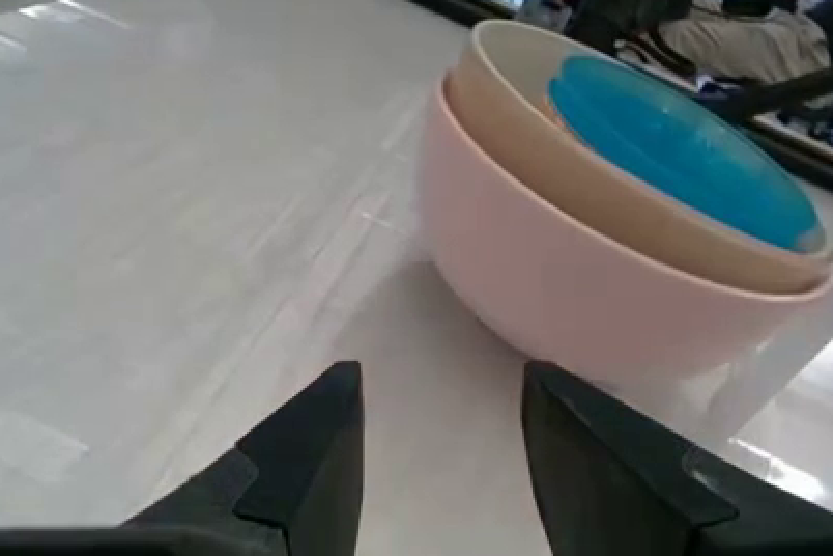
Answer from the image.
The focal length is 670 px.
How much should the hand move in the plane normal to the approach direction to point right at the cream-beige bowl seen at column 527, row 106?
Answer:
It's 0.04 m to the right and 0.03 m up in the gripper's frame.
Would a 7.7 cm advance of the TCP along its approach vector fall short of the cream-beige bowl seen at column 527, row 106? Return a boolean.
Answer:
true
